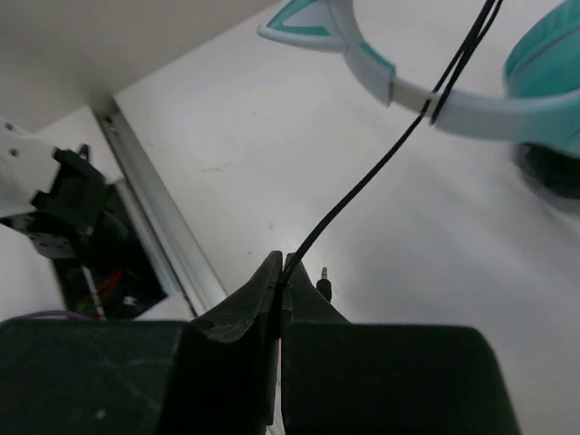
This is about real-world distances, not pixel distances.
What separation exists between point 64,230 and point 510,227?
1.446 ft

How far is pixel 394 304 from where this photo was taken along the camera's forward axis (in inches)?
13.87

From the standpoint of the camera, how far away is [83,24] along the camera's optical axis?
0.50 metres

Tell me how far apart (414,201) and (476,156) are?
0.317 feet

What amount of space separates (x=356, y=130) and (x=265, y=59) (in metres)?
0.22

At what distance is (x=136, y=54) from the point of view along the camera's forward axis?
57.3 centimetres

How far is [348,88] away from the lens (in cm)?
50.8

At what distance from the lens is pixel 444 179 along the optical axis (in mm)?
410

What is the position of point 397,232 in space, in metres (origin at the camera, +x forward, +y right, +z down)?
(0.389, 0.109, 0.019)

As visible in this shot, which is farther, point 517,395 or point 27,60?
point 27,60

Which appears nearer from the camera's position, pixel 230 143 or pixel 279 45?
pixel 230 143

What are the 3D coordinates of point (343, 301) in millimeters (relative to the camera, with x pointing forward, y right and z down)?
(363, 46, 88)

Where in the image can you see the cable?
(381, 163)

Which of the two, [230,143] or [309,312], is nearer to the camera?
[309,312]

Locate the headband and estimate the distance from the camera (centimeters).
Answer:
(471, 113), 16.6 centimeters

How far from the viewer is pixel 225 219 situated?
0.44 m

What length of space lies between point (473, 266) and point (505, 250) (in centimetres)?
3.8

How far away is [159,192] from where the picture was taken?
0.48 meters

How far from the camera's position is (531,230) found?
364 mm
